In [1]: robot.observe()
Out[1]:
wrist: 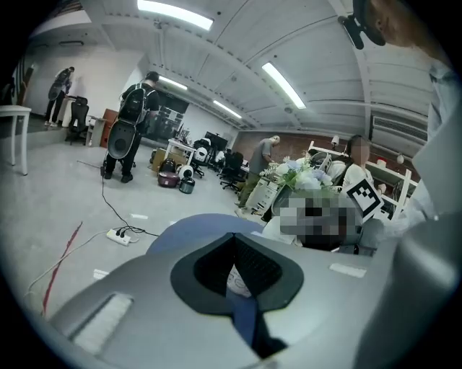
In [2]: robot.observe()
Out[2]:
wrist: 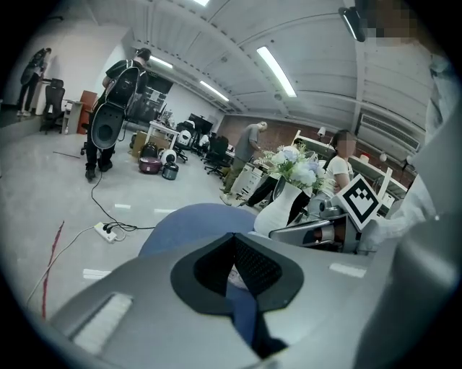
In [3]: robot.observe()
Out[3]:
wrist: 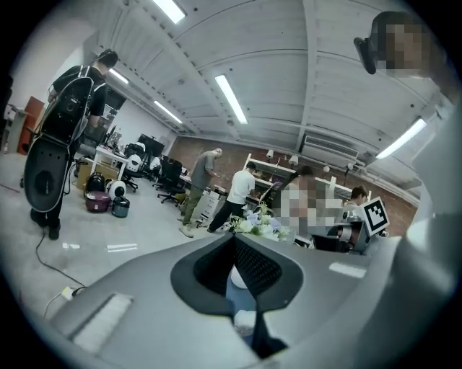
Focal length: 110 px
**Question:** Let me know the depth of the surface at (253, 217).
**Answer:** About 1.2 ft.

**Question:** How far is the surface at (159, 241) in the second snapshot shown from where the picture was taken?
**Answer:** 0.6 ft.

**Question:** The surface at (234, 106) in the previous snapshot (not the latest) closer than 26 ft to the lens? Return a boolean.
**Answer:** True

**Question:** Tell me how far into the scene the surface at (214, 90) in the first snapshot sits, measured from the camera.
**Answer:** 10.1 ft.

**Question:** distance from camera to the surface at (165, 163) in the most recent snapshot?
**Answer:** 10.4 ft.

